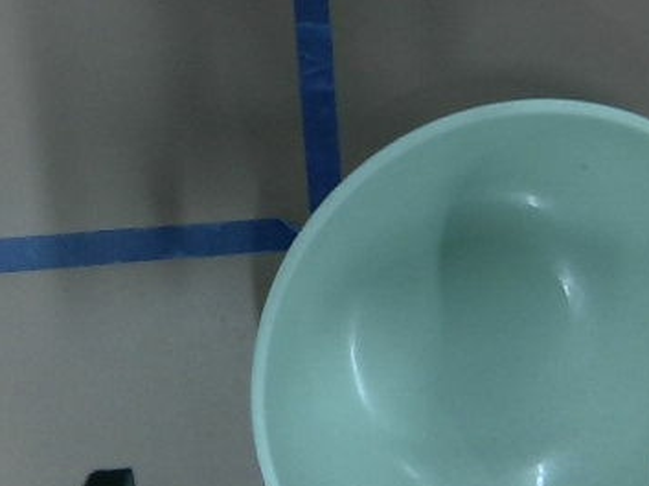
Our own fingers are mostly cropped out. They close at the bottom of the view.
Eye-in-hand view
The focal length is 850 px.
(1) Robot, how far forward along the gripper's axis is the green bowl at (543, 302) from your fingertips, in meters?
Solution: 0.089 meters more.
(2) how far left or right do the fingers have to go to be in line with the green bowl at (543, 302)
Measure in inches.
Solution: Around 2.0 inches to the right.
